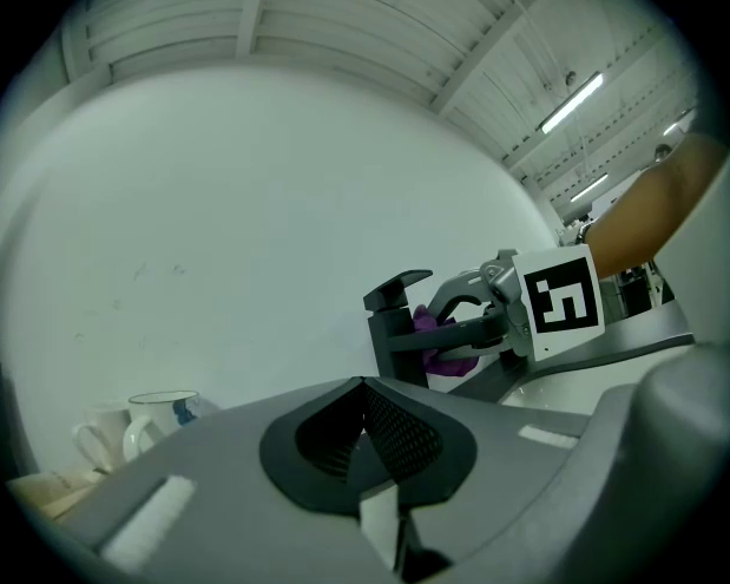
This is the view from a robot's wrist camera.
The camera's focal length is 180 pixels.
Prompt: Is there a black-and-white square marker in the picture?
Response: Yes, there is one on the right.

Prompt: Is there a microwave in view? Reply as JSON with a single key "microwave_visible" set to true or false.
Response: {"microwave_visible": false}

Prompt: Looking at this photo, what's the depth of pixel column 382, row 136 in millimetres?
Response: 504

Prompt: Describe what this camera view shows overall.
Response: A fisheye view looks past a dark gripper toward a plain white wall, with a metal-beamed ceiling and strip lights above. On the right, a person's arm reaches in beside another gripper device that has a black-and-white square marker and is by something purple. Pale mugs are visible at the lower left.

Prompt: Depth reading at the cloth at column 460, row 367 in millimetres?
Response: 204

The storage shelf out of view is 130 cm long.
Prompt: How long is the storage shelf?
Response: 130 cm

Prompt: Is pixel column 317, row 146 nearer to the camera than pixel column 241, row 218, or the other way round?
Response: pixel column 241, row 218

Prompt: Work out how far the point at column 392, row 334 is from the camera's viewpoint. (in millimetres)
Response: 192

